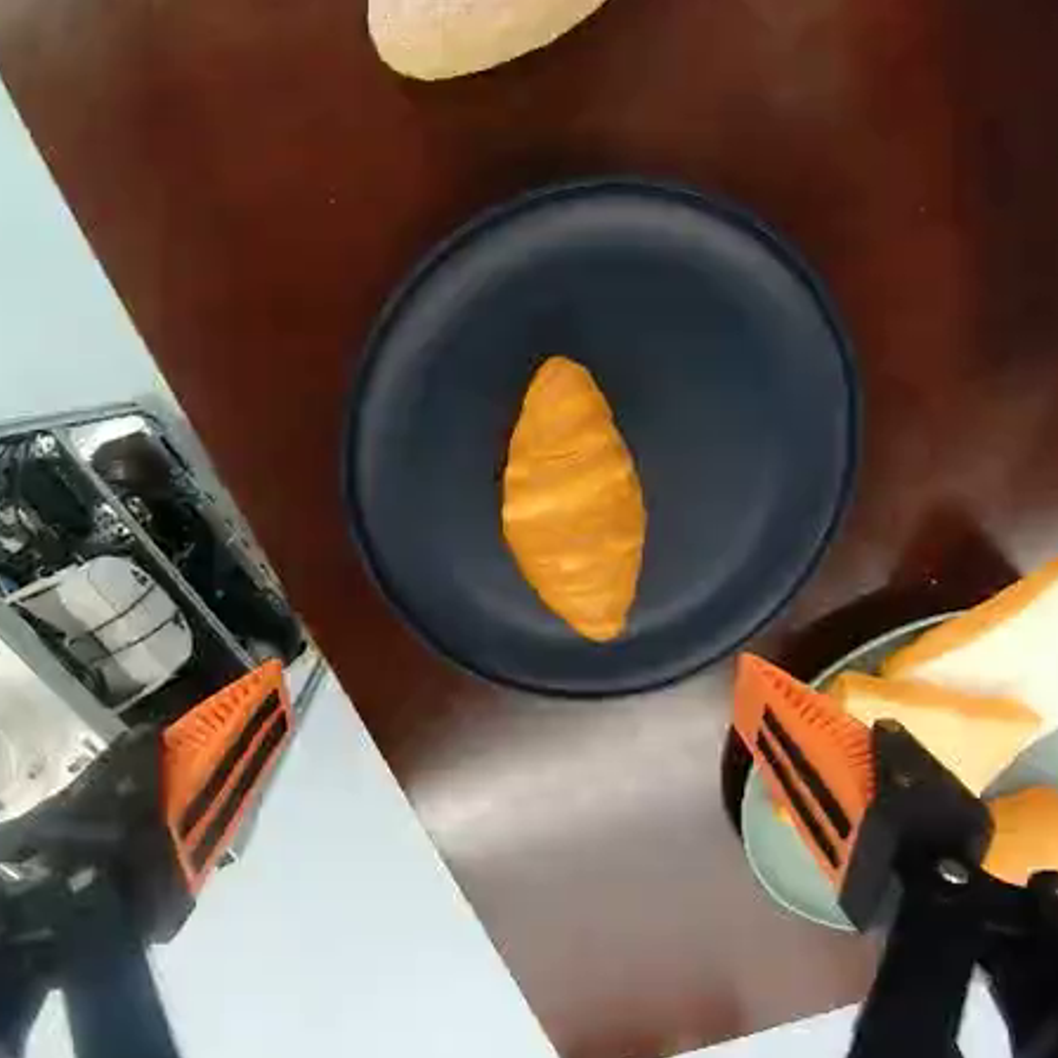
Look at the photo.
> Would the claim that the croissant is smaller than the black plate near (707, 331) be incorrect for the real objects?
no
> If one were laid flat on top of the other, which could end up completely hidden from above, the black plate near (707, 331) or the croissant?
the croissant
